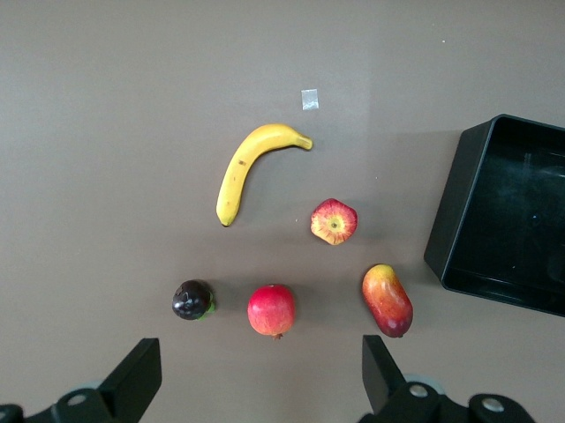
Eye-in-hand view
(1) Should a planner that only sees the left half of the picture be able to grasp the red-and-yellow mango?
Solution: No.
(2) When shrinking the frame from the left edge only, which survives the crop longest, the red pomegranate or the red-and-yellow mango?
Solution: The red-and-yellow mango.
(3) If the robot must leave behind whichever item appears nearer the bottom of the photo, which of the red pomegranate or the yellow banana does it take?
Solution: The yellow banana.
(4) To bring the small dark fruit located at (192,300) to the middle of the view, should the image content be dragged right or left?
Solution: Right.
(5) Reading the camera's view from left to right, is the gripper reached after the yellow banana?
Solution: Yes.
